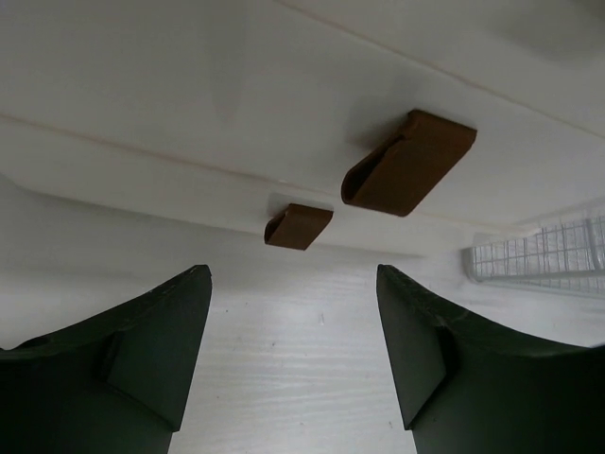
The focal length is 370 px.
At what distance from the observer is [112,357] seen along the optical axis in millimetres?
75

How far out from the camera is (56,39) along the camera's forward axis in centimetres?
7.0

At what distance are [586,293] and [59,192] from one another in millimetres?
406

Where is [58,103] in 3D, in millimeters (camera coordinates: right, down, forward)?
(-60, -31, 89)

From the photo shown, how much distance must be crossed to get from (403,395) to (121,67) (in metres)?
0.109

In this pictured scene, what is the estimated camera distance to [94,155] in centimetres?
11.8

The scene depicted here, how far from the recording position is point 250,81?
7.7cm

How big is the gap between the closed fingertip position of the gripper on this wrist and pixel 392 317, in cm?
4.7

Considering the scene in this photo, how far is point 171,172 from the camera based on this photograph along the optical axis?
0.128 m

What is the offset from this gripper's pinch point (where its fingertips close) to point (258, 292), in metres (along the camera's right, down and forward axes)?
(-0.020, 0.017, 0.057)

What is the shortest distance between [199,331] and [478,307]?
0.717ft

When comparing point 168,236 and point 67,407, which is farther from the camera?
point 168,236

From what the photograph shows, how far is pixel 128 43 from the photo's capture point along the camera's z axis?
0.069 metres

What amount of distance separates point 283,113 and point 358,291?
165 mm

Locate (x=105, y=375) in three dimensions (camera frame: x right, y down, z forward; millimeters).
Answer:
(-39, 28, 72)

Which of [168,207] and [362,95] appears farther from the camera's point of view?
[168,207]

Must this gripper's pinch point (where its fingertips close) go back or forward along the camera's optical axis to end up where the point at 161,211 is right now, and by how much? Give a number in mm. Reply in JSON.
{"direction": "forward", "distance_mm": 25}

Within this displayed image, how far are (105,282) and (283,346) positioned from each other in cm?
9.8

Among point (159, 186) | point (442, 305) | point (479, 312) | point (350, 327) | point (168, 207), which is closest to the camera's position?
point (442, 305)

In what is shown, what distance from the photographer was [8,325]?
0.158 meters

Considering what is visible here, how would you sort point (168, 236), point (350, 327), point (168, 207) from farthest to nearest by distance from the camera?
1. point (350, 327)
2. point (168, 236)
3. point (168, 207)

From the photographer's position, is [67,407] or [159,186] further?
[159,186]

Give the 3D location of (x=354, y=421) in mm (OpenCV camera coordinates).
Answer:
(29, 111, 216)

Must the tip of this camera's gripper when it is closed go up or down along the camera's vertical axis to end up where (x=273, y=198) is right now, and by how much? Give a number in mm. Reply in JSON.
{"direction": "up", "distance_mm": 30}

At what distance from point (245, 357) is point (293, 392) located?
0.113 ft

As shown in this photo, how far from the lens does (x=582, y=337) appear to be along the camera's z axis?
31.7 cm

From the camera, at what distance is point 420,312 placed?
0.301 feet
